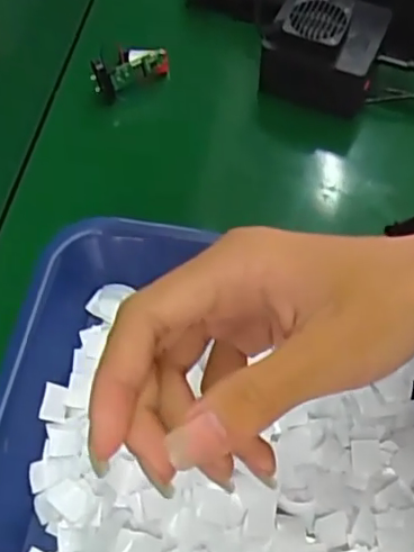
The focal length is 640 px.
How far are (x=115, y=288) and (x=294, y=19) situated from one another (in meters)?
0.22

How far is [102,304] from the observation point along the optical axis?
0.39 m

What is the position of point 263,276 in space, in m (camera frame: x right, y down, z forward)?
(0.019, 0.000, 0.207)

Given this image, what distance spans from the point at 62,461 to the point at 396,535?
0.18 metres

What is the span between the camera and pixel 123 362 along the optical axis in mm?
201

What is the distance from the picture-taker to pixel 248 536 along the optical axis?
0.32m

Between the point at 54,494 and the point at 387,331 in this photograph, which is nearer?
the point at 387,331

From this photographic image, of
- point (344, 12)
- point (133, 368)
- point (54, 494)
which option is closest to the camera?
point (133, 368)

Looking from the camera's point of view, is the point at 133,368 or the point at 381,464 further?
the point at 381,464

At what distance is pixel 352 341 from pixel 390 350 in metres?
0.02

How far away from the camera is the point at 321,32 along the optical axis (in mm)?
423

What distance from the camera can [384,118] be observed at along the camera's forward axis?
46.3cm

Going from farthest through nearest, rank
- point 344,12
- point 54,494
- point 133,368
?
point 344,12, point 54,494, point 133,368

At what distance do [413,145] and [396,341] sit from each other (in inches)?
11.14

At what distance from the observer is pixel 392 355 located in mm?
214

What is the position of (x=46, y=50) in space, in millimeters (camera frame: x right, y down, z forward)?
(-156, -220, 617)

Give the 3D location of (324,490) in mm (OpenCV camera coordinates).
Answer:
(61, 111, 331)

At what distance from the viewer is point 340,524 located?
1.053 feet

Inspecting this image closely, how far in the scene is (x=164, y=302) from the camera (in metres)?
0.20

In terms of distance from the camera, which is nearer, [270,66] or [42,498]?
[42,498]

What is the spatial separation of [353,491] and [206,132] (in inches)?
13.51

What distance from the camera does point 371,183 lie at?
439mm

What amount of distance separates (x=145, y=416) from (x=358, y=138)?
1.061 ft
